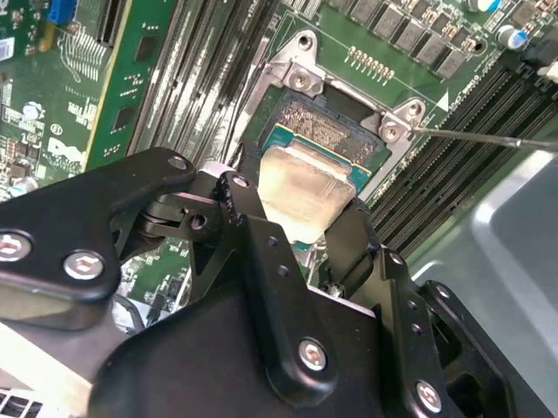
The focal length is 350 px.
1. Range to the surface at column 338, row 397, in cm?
6.4 cm
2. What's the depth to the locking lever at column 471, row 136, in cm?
12.0 cm
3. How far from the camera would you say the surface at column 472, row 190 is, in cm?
17.3 cm
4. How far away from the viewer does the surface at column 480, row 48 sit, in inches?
5.4 in
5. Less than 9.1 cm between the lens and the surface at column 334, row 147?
no
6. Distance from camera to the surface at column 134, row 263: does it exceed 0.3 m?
no
